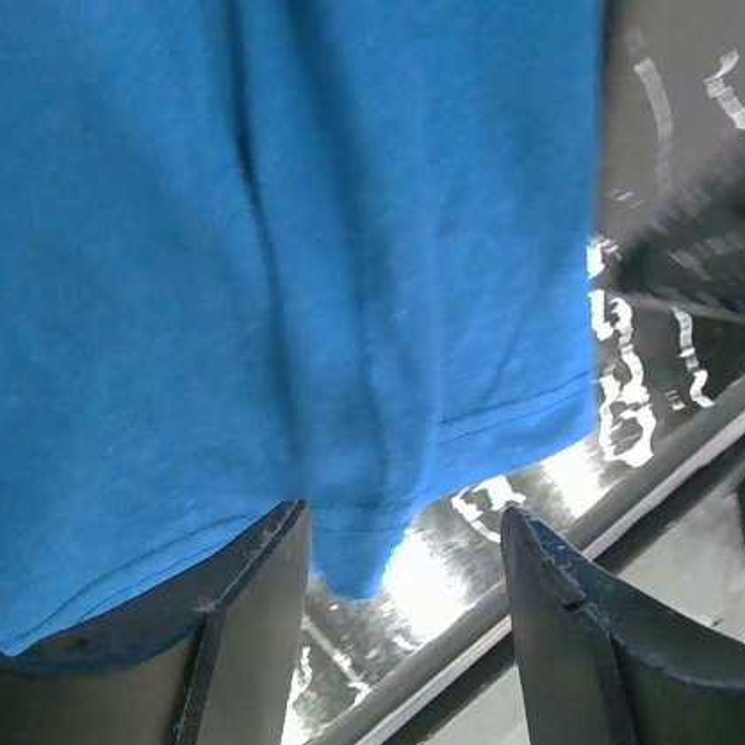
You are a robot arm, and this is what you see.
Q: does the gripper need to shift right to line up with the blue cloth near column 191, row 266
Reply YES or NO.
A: NO.
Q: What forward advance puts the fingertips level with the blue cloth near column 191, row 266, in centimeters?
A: 4.9
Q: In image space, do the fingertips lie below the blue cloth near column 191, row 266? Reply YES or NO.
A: YES.
